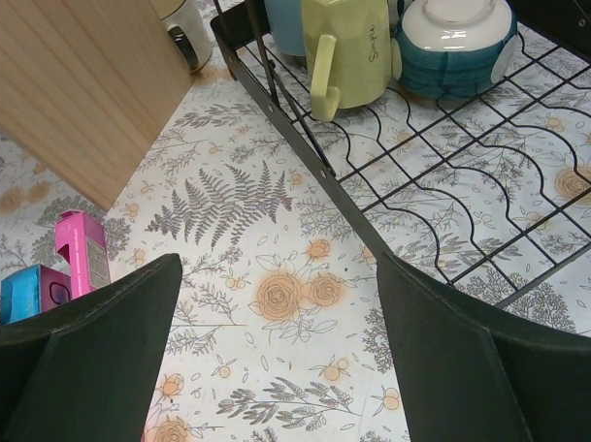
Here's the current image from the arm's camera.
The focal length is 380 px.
Where, right or left, would the black dish rack seen at column 481, row 137 be in a top-bottom flipped copy of the picture?
[1] left
[2] right
2
To come at the yellow mug from its side facing away from the gripper, should you approach it from its left or right, in the camera's view?
[1] right
[2] left
1
